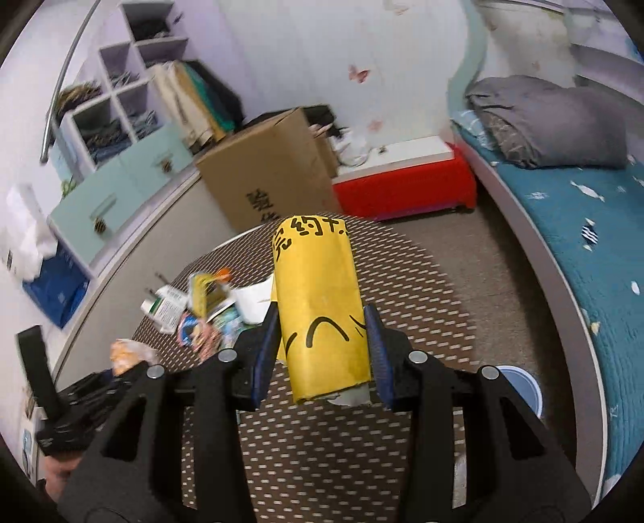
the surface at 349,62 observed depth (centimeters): 114.3
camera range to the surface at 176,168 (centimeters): 96.1
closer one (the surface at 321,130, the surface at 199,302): surface at 199,302
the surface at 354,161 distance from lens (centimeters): 133.7
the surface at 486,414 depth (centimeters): 4.8
